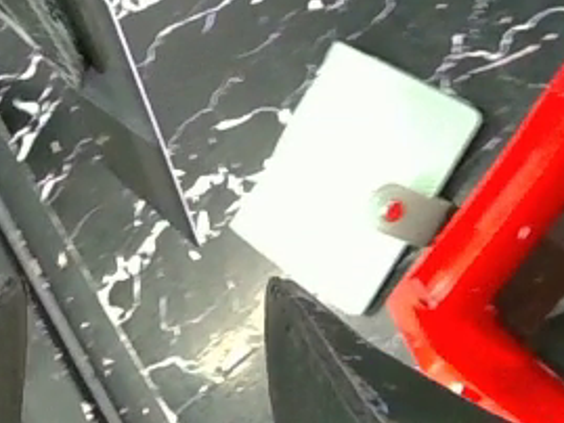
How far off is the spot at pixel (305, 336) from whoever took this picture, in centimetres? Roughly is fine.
11 centimetres
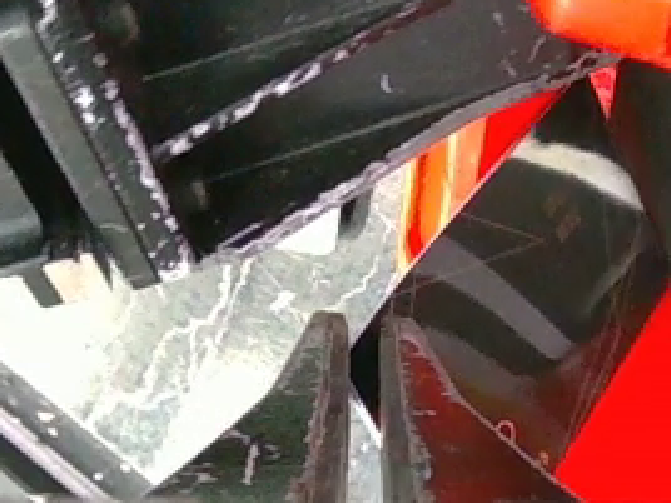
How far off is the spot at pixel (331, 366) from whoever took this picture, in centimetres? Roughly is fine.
12 centimetres
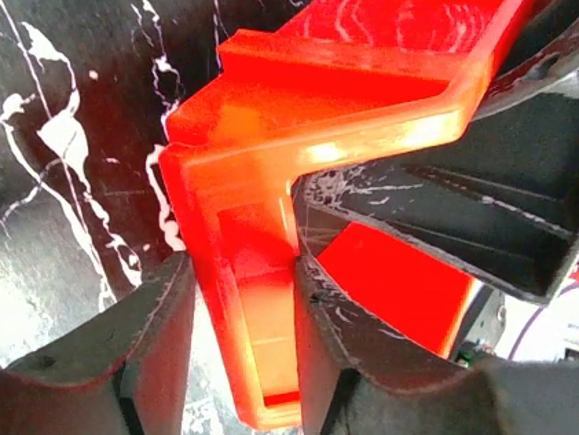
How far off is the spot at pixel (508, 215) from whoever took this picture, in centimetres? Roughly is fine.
16 centimetres
